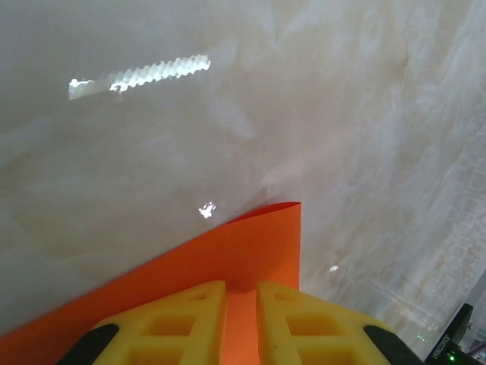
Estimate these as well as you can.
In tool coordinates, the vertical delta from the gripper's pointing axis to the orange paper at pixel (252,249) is 0.014 m up.
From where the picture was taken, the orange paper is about 0.092 m away.
